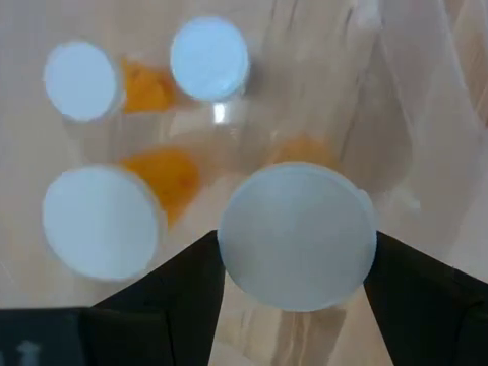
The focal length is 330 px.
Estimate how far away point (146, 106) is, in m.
0.14
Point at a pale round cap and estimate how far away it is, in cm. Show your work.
Position in the image: (102, 214)
Opposite edges: (43, 223), (163, 223)
Span in the image = 163 - 43 = 120 px
Physical span ~ 4.1 cm
Depth = focal length * physical span / span in the image = 330 * 4.1 / 120 = 11.3 cm
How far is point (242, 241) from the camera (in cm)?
8.6
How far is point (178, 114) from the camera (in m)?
0.18
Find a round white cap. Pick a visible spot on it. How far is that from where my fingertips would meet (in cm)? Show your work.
Where the fingertips would meet: pixel (290, 243), depth ~ 11.0 cm
Round white cap: pixel (299, 227), depth ~ 8.4 cm
Ahead = object depth - fingertip depth = 8.4 - 11.0 = -2.6 cm
Right of the fingertips ~ 0.0 cm
Down from the fingertips ~ -0.9 cm
Distance = sqrt(ahead**2 + right**2 + down**2) = sqrt((-2.6)**2 + 0.0**2 + (-0.9)**2) = 2.8 cm
